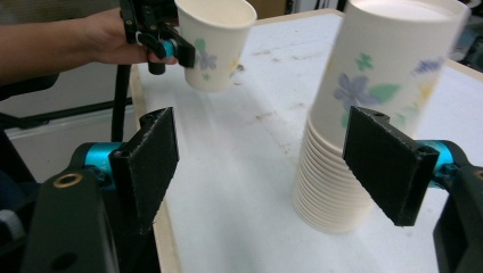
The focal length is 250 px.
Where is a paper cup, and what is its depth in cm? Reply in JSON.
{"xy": [398, 33], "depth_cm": 11.1}
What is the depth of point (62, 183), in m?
0.065
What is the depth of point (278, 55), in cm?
47.6
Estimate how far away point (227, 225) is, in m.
0.227
